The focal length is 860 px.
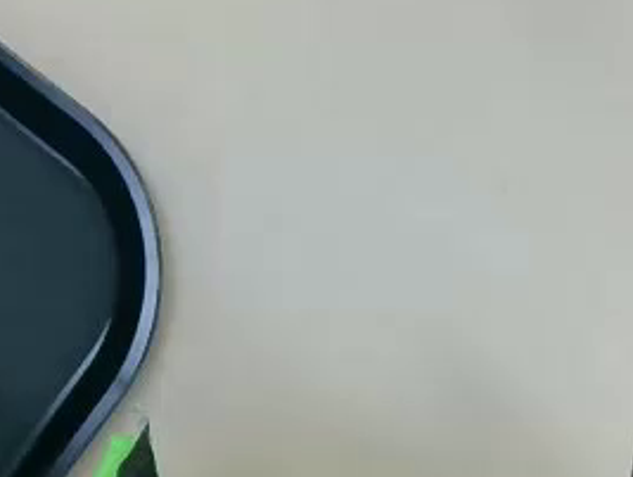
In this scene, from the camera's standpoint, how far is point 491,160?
0.851 ft

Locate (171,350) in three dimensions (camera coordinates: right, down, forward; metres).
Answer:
(-0.042, 0.032, 0.247)

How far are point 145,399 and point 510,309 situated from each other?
11.1 centimetres

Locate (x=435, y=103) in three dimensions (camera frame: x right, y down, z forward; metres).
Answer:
(0.036, -0.042, 0.261)

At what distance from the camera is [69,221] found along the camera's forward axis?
0.246 m

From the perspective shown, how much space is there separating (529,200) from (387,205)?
0.044m

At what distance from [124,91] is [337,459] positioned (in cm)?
12.7

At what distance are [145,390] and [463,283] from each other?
99 mm

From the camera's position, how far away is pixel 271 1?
26.2 cm

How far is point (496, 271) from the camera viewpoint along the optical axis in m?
0.255

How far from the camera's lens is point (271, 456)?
244mm

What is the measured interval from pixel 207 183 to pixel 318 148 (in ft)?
0.114

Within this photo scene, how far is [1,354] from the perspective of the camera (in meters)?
0.240

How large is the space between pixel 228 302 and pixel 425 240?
0.200ft

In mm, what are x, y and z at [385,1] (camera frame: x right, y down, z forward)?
(21, -75, 264)

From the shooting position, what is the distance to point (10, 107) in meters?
0.249

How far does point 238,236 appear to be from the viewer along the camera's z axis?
0.827 ft

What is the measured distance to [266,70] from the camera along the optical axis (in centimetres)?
25.9
